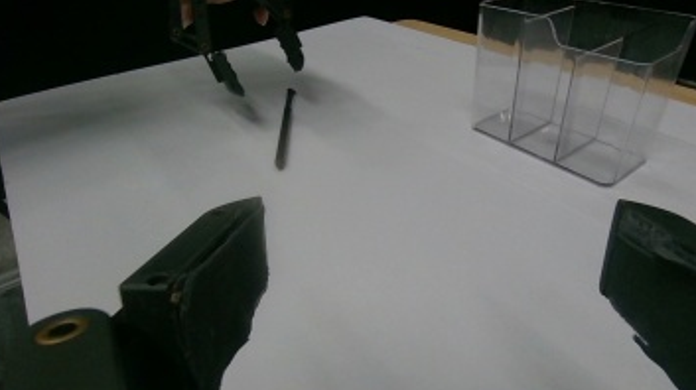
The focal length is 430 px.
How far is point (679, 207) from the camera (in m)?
0.27
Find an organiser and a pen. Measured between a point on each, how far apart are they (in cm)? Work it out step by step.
Organiser: pixel (578, 58), depth ≈ 26.5 cm
Pen: pixel (292, 91), depth ≈ 43.9 cm
Difference in the image plane ≈ 21.9 cm
Depth difference = 43.9 - 26.5 = 17.4 cm
Total distance = √(difference in the image plane² + depth difference²) = √(21.9² + 17.4²) = 28.0 cm
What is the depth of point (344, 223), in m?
0.27
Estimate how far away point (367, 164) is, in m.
0.33
